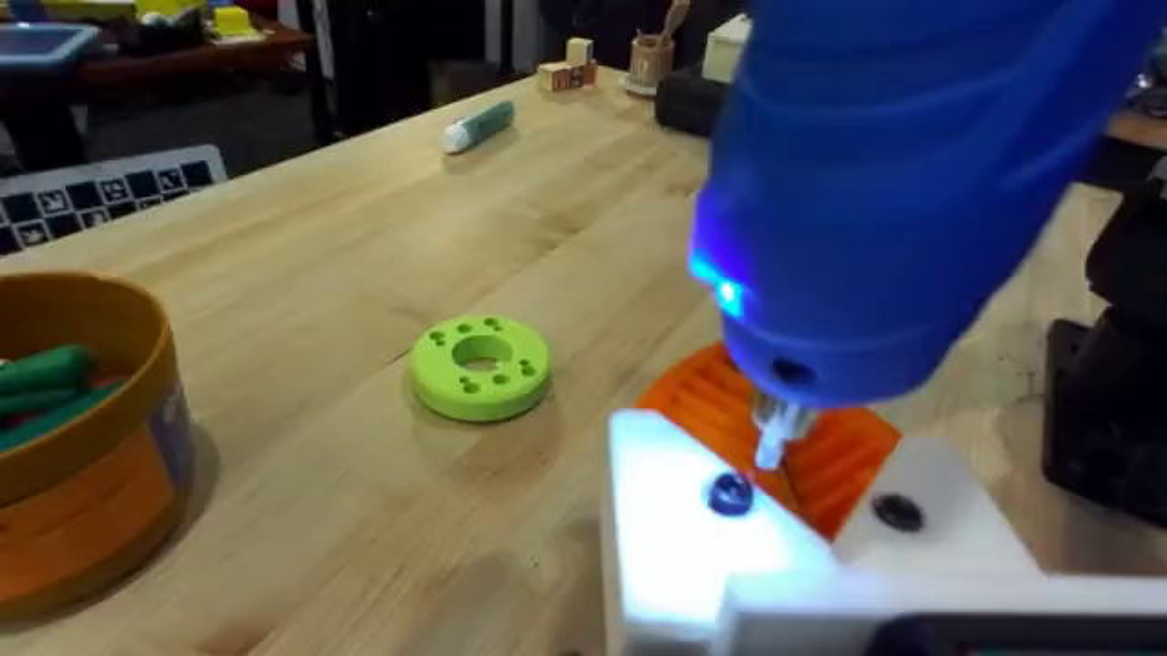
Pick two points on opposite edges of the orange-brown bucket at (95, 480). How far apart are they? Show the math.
Real span ≈ 14.7 cm
Edge pixels: (94, 276), (94, 593)
Apparent span = 593 - 276 = 317 px
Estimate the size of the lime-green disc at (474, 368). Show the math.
Real span ≈ 8.5 cm
Edge pixels: (411, 368), (549, 368)
Apparent span = 549 - 411 = 138 px
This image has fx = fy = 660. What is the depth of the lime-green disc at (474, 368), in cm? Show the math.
Distance = focal length * real span / apparent span = 660 * 8.5 / 138 = 40.7 cm
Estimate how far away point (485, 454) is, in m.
0.380
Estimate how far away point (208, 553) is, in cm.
31.7
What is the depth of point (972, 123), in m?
0.085
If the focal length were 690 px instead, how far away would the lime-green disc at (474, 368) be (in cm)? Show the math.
Distance = focal length * real span / apparent span = 690 * 8.5 / 138 = 42.5 cm
